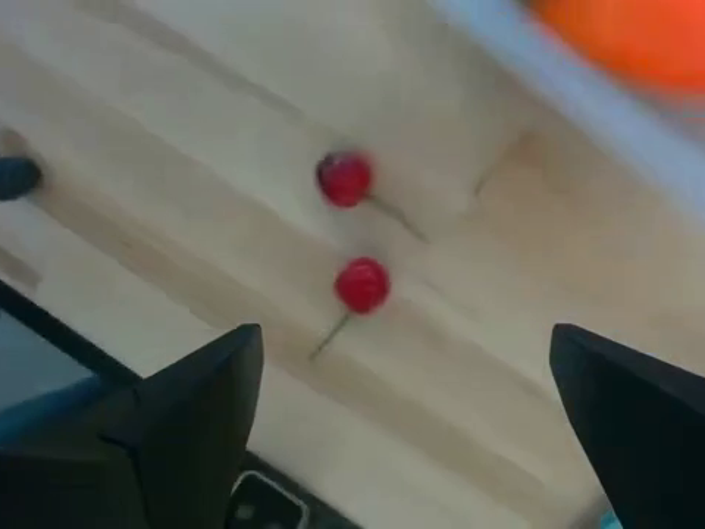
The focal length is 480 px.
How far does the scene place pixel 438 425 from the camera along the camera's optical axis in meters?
0.23

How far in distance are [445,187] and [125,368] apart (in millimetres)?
215

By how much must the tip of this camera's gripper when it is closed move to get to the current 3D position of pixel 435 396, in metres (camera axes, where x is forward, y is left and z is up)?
(0.121, -0.025, -0.045)

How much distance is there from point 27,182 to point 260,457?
0.19m

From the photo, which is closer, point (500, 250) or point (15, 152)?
point (500, 250)

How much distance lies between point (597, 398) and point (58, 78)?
0.26 m

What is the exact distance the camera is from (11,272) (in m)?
0.29

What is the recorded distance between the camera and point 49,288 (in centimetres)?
28.3

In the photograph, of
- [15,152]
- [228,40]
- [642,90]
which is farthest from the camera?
[15,152]

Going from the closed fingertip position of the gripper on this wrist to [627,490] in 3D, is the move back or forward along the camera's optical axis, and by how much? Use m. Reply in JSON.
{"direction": "back", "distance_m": 0.029}

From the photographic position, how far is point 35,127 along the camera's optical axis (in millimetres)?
245

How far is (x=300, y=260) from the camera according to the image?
0.23 m

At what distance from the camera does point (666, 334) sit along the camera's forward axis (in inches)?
7.29

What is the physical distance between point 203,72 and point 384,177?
9.1cm

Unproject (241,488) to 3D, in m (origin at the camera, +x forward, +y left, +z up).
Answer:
(0.267, 0.061, -0.124)

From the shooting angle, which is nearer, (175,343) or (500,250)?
(500,250)

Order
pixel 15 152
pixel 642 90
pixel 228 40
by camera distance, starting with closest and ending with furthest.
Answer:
pixel 642 90
pixel 228 40
pixel 15 152

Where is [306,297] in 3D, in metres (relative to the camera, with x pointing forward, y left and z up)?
(0.232, 0.022, -0.016)

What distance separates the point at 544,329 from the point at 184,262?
17.6 centimetres

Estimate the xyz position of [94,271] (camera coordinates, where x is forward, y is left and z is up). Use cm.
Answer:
(26.7, 14.1, -0.4)

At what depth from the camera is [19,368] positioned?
31.3 centimetres

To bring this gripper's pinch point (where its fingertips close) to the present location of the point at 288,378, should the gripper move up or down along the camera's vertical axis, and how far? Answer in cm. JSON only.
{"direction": "down", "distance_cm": 4.1}

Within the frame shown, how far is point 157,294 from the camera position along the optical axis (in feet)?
0.85

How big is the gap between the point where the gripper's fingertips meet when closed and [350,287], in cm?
10.0

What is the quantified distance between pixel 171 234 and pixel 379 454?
0.515 ft

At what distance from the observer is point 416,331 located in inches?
8.67

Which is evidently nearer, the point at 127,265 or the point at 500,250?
the point at 500,250
